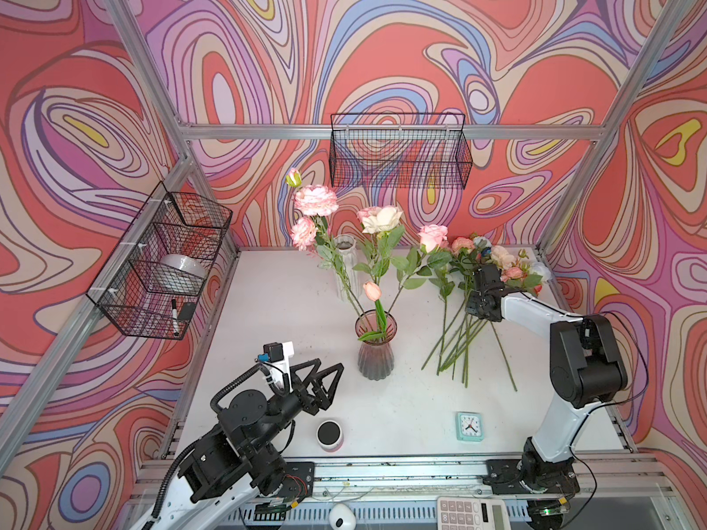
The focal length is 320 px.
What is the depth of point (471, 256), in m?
1.14
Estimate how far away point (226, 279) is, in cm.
118.9
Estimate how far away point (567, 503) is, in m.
0.71
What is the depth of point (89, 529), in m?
0.62
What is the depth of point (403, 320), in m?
1.01
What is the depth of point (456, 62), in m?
0.83
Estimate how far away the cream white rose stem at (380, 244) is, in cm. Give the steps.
Physical size ≈ 17.4 cm
Endpoints: (377, 281), (382, 206)
Apparent size = √((382 − 377)² + (281 − 206)²) = 75 px
Depth = focal length × physical size ÷ apparent size = 320 × 17.4 ÷ 75 = 74.2 cm
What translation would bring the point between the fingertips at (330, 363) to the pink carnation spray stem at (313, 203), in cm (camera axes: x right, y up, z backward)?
-1.8, 31.1, 9.6
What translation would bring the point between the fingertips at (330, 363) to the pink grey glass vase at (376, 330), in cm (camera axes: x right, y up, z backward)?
9.8, 4.9, -12.7
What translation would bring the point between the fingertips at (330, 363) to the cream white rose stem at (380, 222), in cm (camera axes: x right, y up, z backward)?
10.5, 29.5, -1.4
